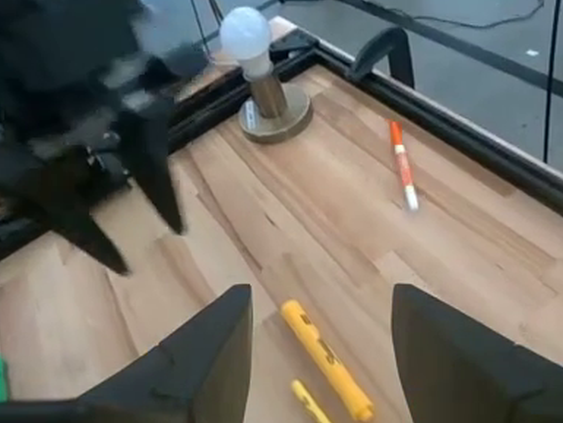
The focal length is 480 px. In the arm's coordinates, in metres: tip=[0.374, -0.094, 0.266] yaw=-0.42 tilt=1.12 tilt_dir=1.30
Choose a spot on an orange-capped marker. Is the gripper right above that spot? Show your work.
Orange-capped marker: pixel (404, 166)
Where the gripper would land: below the picture
Offset right in the picture ≈ 0.044 m
Offset up in the picture ≈ 0.328 m
Picture right, in the arm's axes = (cos(yaw), sin(yaw)) = (cos(-0.42), sin(-0.42)) = (0.913, -0.408)
Picture up, in the arm's axes = (-sin(yaw), cos(yaw)) = (0.408, 0.913)
Move = offset right * picture right + offset up * picture up = 0.044 * (0.913, -0.408) + 0.328 * (0.408, 0.913) = (0.174, 0.282) m
New position = tip + move = (0.374, -0.094) + (0.174, 0.282) = (0.548, 0.188) m
Distance to move = sqrt(0.174^2 + 0.282^2) = 0.331 m
Lined up (within 0.02 m)? 0.331 >= 0.02, so no
